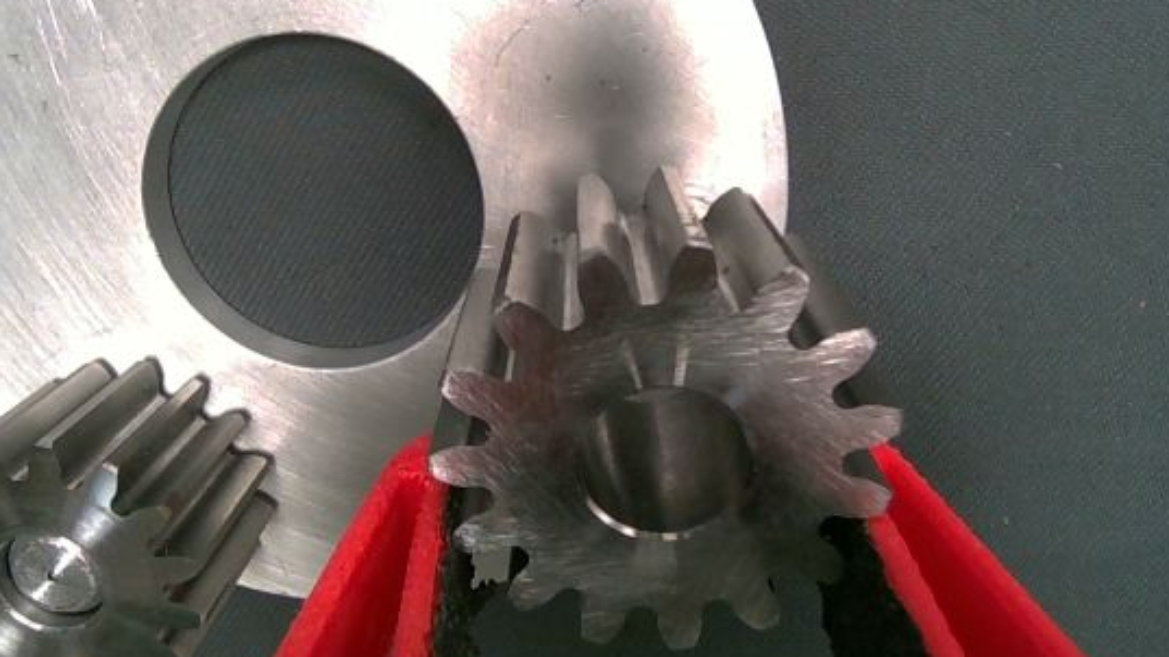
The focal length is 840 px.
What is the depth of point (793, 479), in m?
0.074
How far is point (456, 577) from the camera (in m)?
0.074
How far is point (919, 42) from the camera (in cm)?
12.0
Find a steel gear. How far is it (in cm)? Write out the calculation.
Location: (665, 451)
Edge pixels: (505, 256), (779, 568)
Apparent size = sqrt((779 - 505)^2 + (568 - 256)^2) = 415 px
Real size: about 3.9 cm
Distance from the camera = focal length * real size / apparent size = 840 * 3.9 / 415 = 7.9 cm
